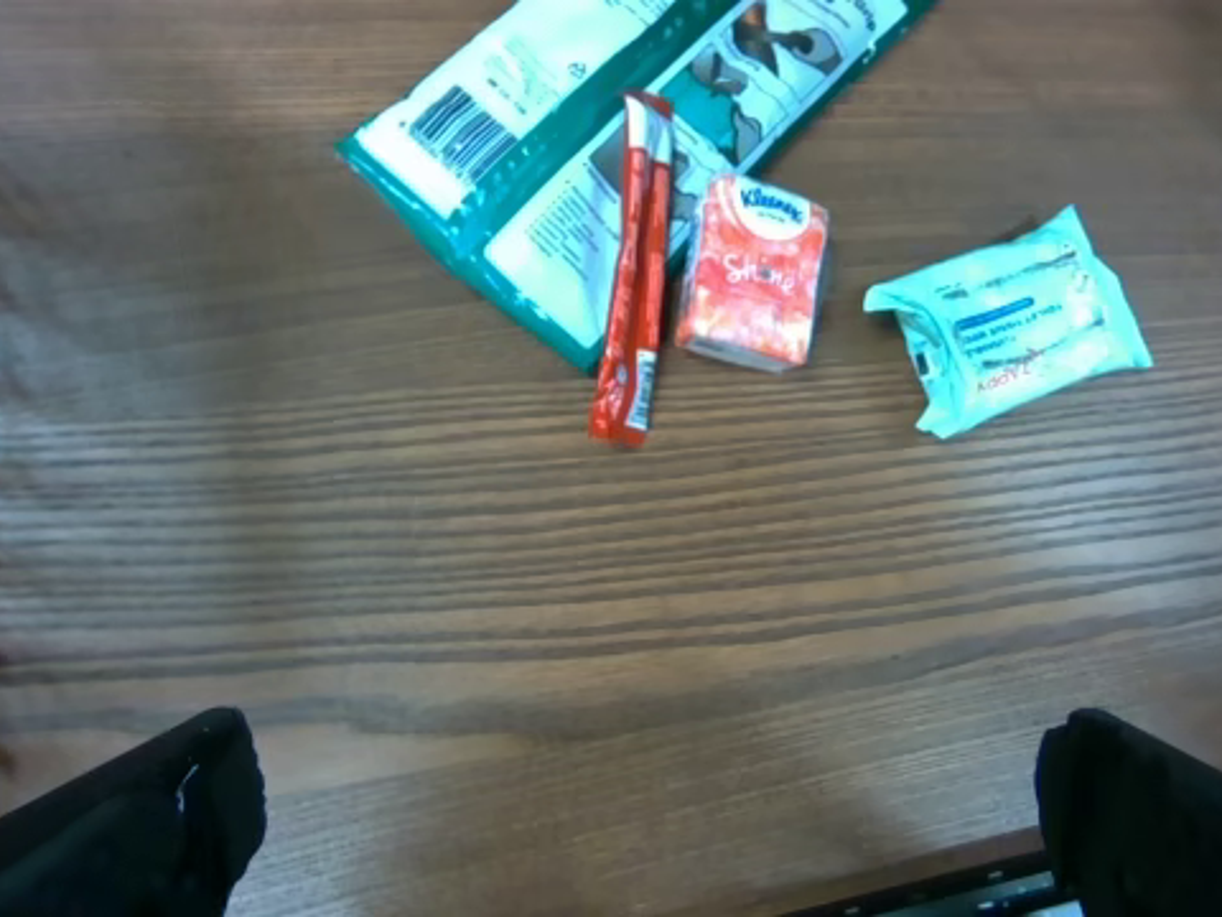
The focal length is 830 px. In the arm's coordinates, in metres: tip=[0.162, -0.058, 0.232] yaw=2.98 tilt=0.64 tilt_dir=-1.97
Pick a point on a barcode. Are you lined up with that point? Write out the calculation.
Barcode: at (444, 120)
Spot straight below the gripper: (552, 637)
Error right in the picture ≈ -0.054 m
Error up in the picture ≈ 0.212 m
Picture right, in the arm's axes = (cos(yaw), sin(yaw)) = (cos(2.98), sin(2.98)) = (-0.987, 0.161)
Picture up, in the arm's axes = (-sin(yaw), cos(yaw)) = (-0.161, -0.987)
Move = error right × picture right + error up × picture up = -0.054 × (-0.987, 0.161) + 0.212 × (-0.161, -0.987) = (0.019, -0.218) m
New position = tip + move = (0.162, -0.058) + (0.019, -0.218) = (0.181, -0.276) m
Length of the move = √(0.019² + (-0.218)²) = 0.219 m
Lined up (within 0.02 m)? 0.219 ≥ 0.02, so no
